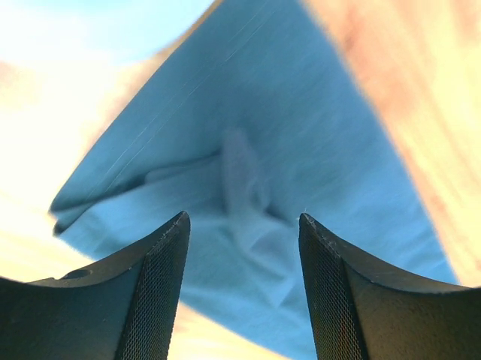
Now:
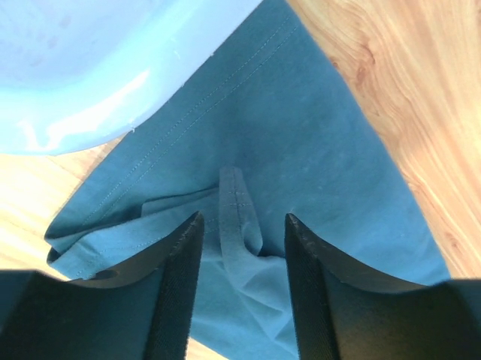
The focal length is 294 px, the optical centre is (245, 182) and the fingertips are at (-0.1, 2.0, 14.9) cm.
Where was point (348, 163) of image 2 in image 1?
[340, 126]
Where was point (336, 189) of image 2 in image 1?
[331, 151]
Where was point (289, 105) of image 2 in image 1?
[286, 69]
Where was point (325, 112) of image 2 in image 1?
[320, 75]
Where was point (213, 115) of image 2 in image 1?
[214, 79]
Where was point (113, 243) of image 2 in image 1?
[119, 214]
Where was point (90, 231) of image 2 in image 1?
[96, 202]
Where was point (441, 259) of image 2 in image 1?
[429, 222]
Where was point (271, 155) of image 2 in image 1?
[271, 119]
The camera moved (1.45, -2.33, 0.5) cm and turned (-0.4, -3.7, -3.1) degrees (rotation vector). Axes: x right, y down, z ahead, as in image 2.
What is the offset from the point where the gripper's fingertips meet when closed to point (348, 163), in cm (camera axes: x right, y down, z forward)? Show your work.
Match in image 1: (340, 126)
Lens distortion: small
With the camera's turn undone = (340, 126) rotated by (0.4, 3.7, 3.1) degrees = (365, 128)
Shift in y = 128 - 163 = -35 px
Pixels from centre = 128 - 182 = -54 px
Depth = (focal length × move down - pixels from centre × move ahead) / shift = (294 × (-2.33) - (-54) × 0.5) / (-35) = (-685.02 - (-27)) / (-35) = -658.02 / (-35) = 18.8 cm
Right of the camera = (x - centre x) × depth / focal length = (348 - 245) × 18.8 / 294 = 6.6 cm
Down from the camera = (y - centre y) × depth / focal length = (163 - 182) × 18.8 / 294 = -1.2 cm
Offset = (right, down, depth) - fingertips = (6.6, -1.2, 18.8) - (-0.1, 2.0, 14.9) = (6.7, -3.2, 3.9) cm
Between the fingers? no
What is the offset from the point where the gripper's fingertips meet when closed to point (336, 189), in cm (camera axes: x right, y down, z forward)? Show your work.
Match in image 1: (331, 151)
Lens distortion: small
With the camera's turn undone = (331, 151) rotated by (0.4, 3.7, 3.1) degrees = (354, 154)
Shift in y = 154 - 189 = -35 px
Pixels from centre = 154 - 182 = -28 px
Depth = (focal length × move down - pixels from centre × move ahead) / shift = (294 × (-2.33) - (-28) × 0.5) / (-35) = (-685.02 - (-14)) / (-35) = -671.02 / (-35) = 19.2 cm
Right of the camera = (x - centre x) × depth / focal length = (336 - 245) × 19.2 / 294 = 5.9 cm
Down from the camera = (y - centre y) × depth / focal length = (189 - 182) × 19.2 / 294 = 0.5 cm
Offset = (right, down, depth) - fingertips = (5.9, 0.5, 19.2) - (-0.1, 2.0, 14.9) = (6.0, -1.5, 4.3) cm
Between the fingers? no
